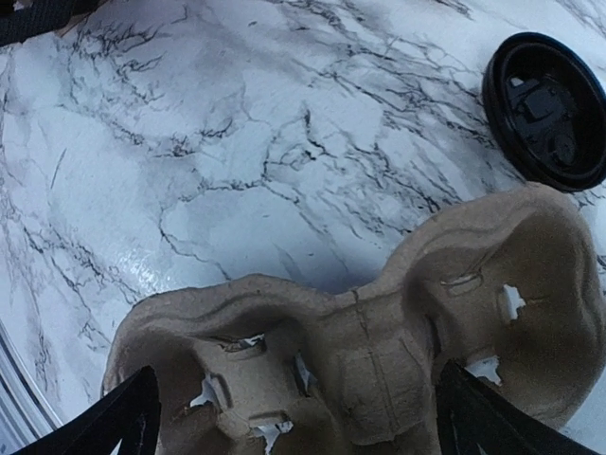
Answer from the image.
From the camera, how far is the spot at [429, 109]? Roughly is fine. Roughly 6 inches
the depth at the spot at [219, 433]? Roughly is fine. Roughly 5 inches
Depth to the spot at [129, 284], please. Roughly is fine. Roughly 6 inches
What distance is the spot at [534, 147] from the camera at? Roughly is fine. Roughly 5 inches
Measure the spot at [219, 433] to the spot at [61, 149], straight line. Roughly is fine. Roughly 8 inches
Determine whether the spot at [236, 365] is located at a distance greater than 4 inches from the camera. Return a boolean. True
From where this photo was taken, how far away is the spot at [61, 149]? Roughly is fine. Roughly 7 inches
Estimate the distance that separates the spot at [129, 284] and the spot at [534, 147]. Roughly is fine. Roughly 9 inches
